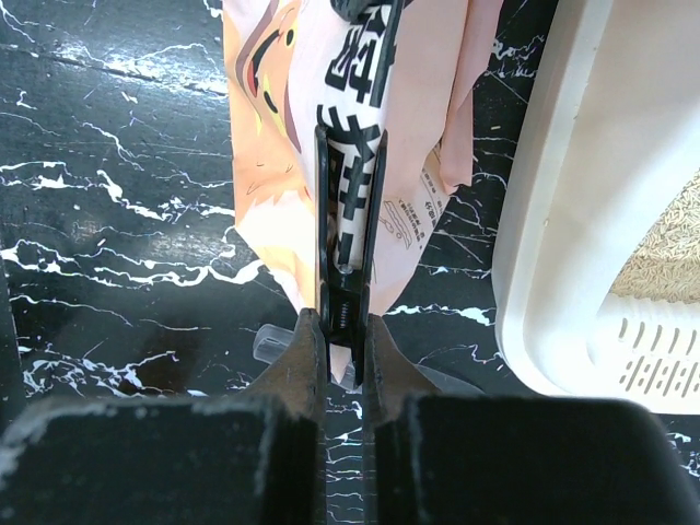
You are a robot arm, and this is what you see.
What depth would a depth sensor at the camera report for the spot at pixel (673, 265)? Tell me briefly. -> Around 329mm.
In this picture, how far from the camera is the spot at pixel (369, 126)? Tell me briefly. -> Roughly 109mm.
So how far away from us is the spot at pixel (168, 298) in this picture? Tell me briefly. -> Roughly 326mm from the viewpoint.
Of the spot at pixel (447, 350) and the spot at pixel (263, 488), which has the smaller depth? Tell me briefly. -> I'd say the spot at pixel (263, 488).
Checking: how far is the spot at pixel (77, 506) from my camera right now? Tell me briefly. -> It's roughly 29mm from the lens.
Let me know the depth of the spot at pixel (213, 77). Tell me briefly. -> It's 260mm away.
